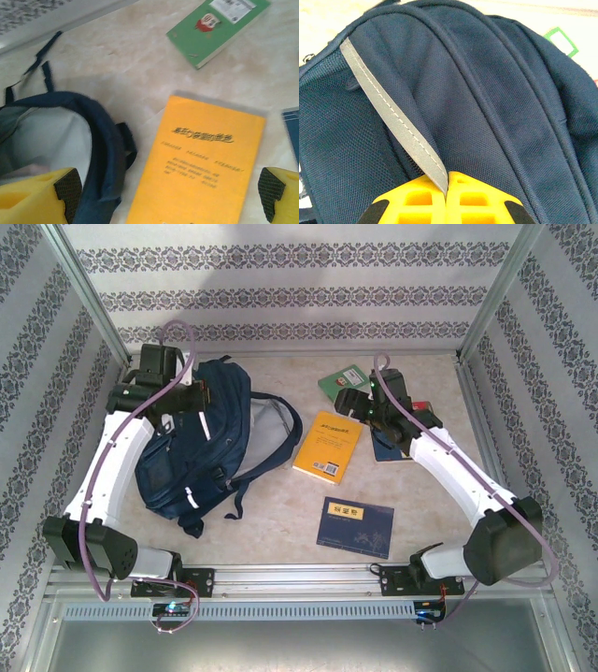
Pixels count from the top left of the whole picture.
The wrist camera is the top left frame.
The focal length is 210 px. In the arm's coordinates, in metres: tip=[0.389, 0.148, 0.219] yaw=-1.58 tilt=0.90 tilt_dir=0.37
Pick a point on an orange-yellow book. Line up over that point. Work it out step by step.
Orange-yellow book: at (200, 161)
Going straight down, the gripper lands at: (234, 177)
Gap right in the image ~ -0.041 m
Gap up in the image ~ 0.021 m
Image right, in the arm's axes = (cos(yaw), sin(yaw)) = (cos(-1.58), sin(-1.58)) = (-0.009, -1.000)
Image up, in the arm's axes = (-sin(yaw), cos(yaw)) = (1.000, -0.009)
Move = gap right * image right + gap up * image up = -0.041 * (-0.009, -1.000) + 0.021 * (1.000, -0.009) = (0.021, 0.041) m
New position = tip + move = (0.389, 0.148) + (0.021, 0.041) = (0.410, 0.189) m
Distance to move = sqrt(0.021**2 + 0.041**2) = 0.046 m
Already lined up (within 0.02 m)? 0.046 >= 0.02, so no
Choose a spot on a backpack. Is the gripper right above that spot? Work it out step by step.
Backpack: at (99, 145)
Going straight down, the gripper lands at: (234, 177)
Gap right in the image ~ -0.150 m
Gap up in the image ~ 0.038 m
Image right, in the arm's axes = (cos(yaw), sin(yaw)) = (cos(-1.58), sin(-1.58)) = (-0.009, -1.000)
Image up, in the arm's axes = (-sin(yaw), cos(yaw)) = (1.000, -0.009)
Move = gap right * image right + gap up * image up = -0.150 * (-0.009, -1.000) + 0.038 * (1.000, -0.009) = (0.039, 0.150) m
New position = tip + move = (0.389, 0.148) + (0.039, 0.150) = (0.428, 0.298) m
Distance to move = sqrt(0.039**2 + 0.150**2) = 0.155 m
Lined up (within 0.02 m)? 0.155 >= 0.02, so no
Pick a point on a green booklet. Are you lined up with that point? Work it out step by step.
Green booklet: at (217, 21)
Going straight down, the gripper lands at: (234, 177)
Gap right in the image ~ 0.001 m
Gap up in the image ~ 0.235 m
Image right, in the arm's axes = (cos(yaw), sin(yaw)) = (cos(-1.58), sin(-1.58)) = (-0.009, -1.000)
Image up, in the arm's axes = (-sin(yaw), cos(yaw)) = (1.000, -0.009)
Move = gap right * image right + gap up * image up = 0.001 * (-0.009, -1.000) + 0.235 * (1.000, -0.009) = (0.235, -0.003) m
New position = tip + move = (0.389, 0.148) + (0.235, -0.003) = (0.624, 0.145) m
Distance to move = sqrt(0.235**2 + (-0.003)**2) = 0.235 m
Lined up (within 0.02 m)? 0.235 >= 0.02, so no
